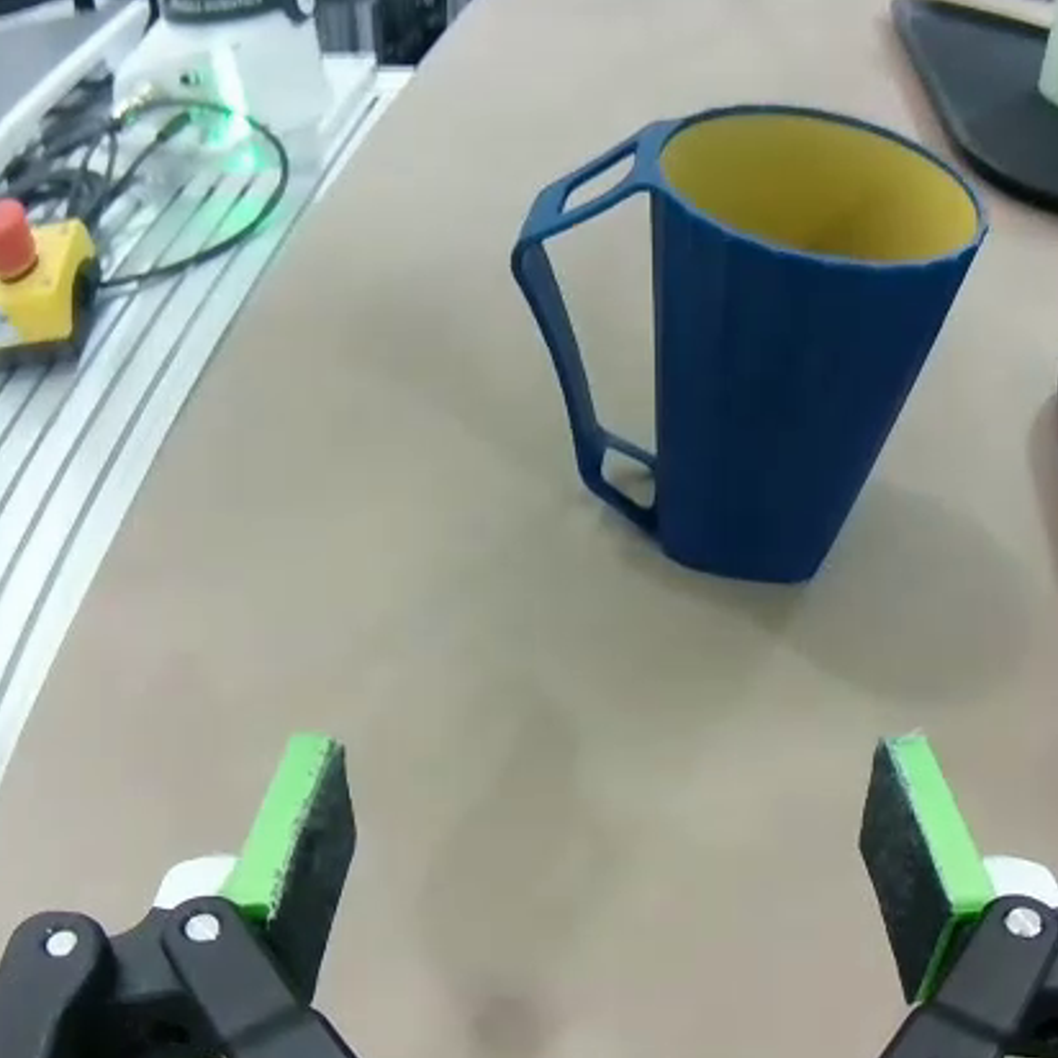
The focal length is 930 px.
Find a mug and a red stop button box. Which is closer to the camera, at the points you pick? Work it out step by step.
Mug: at (794, 347), depth ≈ 19.2 cm
Red stop button box: at (21, 281), depth ≈ 48.4 cm
Comparison: 19.2 < 48.4
Closer: mug
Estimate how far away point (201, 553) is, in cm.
26.4
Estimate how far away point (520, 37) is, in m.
0.538
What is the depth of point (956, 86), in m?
0.539
